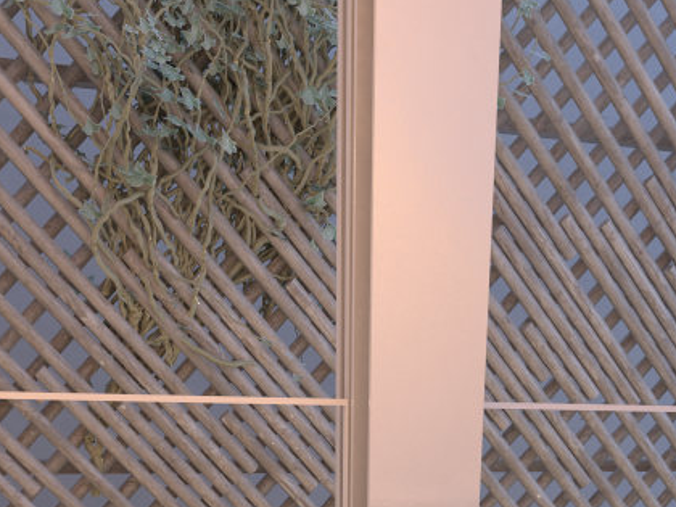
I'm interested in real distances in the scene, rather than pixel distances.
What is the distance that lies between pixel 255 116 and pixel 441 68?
158 centimetres

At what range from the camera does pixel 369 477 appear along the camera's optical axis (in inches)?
68.3

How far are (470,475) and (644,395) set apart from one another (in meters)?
2.06

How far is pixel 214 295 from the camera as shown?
3.31 metres

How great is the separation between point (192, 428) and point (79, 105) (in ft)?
2.16

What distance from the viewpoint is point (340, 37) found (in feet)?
6.25

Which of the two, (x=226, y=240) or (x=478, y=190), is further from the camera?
(x=226, y=240)

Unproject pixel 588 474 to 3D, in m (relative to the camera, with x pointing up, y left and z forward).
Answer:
(-0.52, -0.66, 3.67)

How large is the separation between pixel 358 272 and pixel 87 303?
155cm

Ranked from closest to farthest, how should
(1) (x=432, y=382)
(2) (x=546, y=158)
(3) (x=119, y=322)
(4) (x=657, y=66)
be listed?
(1) (x=432, y=382)
(3) (x=119, y=322)
(2) (x=546, y=158)
(4) (x=657, y=66)

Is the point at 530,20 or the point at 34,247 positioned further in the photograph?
the point at 530,20

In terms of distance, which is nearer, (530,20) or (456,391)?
(456,391)

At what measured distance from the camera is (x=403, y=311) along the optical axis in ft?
5.77

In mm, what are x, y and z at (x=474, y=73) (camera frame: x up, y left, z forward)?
(187, -158, 1795)

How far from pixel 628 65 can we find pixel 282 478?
1.29 m

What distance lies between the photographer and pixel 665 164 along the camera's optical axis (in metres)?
3.77

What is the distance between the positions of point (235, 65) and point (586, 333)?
1.05 meters

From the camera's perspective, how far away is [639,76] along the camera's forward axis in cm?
374

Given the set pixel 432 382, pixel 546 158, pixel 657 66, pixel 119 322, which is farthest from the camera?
pixel 657 66

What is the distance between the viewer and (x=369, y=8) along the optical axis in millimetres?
1850

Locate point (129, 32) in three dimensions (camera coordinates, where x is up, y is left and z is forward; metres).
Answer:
(0.40, 0.43, 3.32)

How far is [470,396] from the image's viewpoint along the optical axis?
1.77 meters

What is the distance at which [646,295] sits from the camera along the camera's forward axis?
374 centimetres
